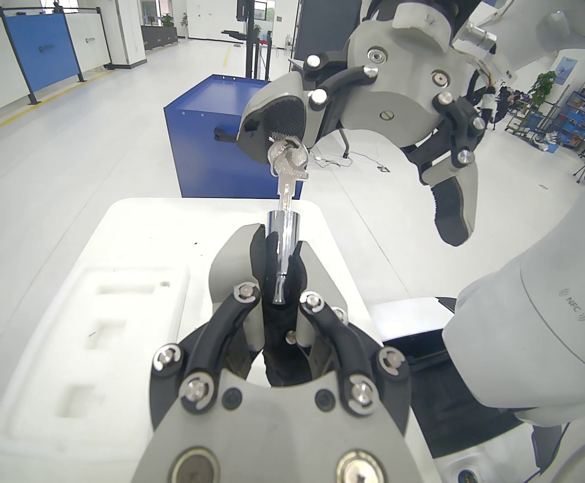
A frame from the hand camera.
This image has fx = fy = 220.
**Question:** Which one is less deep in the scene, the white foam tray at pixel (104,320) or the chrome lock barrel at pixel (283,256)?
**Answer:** The chrome lock barrel is nearer the lens.

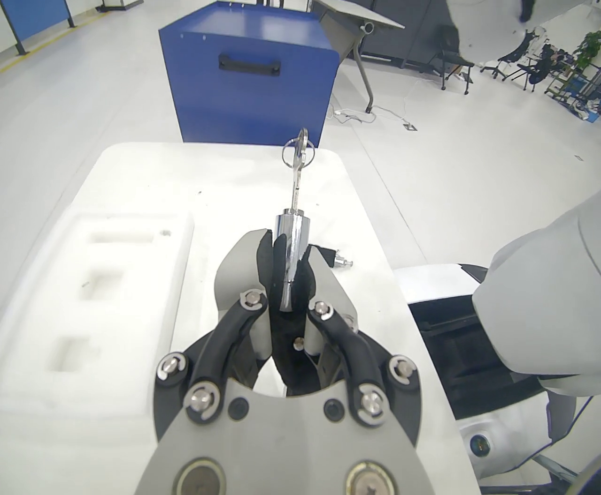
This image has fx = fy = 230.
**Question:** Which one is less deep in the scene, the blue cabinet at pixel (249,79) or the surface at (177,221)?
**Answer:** The surface at (177,221) is nearer the lens.

